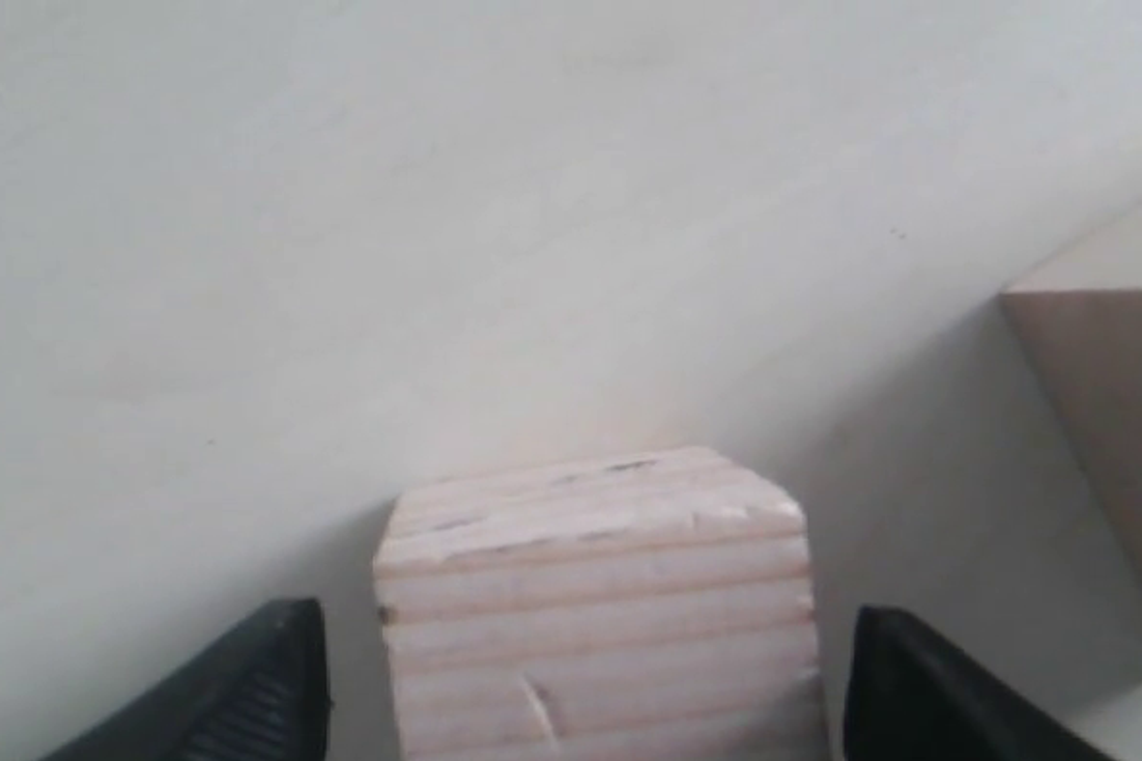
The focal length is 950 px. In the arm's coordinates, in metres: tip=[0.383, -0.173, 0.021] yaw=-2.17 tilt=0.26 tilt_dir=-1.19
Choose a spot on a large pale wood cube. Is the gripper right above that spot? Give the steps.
Large pale wood cube: pixel (599, 632)
Going straight down, the gripper lands at: (602, 674)
Offset right in the image ≈ -0.002 m
Offset up in the image ≈ 0.010 m
Image right, in the arm's axes = (cos(yaw), sin(yaw)) = (cos(-2.17), sin(-2.17)) = (-0.564, -0.826)
Image up, in the arm's axes = (-sin(yaw), cos(yaw)) = (0.826, -0.564)
Move = offset right × image right + offset up × image up = -0.002 × (-0.564, -0.826) + 0.010 × (0.826, -0.564) = (0.009, -0.004) m
New position = tip + move = (0.383, -0.173) + (0.009, -0.004) = (0.392, -0.177) m
Distance to move = √(0.009² + (-0.004)²) = 0.010 m
Lined up (within 0.02 m)? 0.010 < 0.02, so yes
